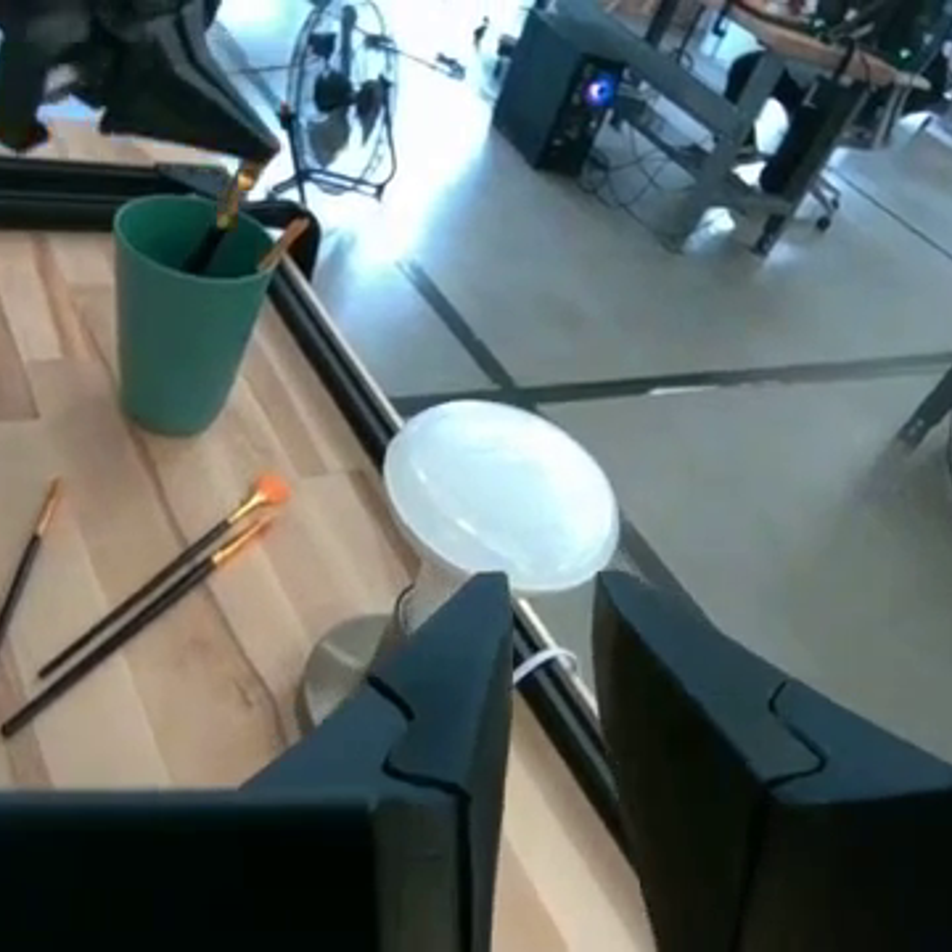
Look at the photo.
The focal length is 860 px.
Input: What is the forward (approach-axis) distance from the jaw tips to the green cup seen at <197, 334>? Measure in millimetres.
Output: The green cup seen at <197, 334>: 367 mm.
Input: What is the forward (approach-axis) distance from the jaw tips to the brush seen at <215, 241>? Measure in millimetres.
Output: The brush seen at <215, 241>: 411 mm.
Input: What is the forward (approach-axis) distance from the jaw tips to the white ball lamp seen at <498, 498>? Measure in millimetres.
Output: The white ball lamp seen at <498, 498>: 197 mm.
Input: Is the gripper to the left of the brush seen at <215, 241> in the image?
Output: Nope
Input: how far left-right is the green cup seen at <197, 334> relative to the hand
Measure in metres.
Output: Approximately 0.169 m to the left.
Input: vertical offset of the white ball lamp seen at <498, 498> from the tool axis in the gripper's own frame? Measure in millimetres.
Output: Go 66 mm down.
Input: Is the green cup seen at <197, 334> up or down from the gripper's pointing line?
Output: It's down in the gripper's frame.
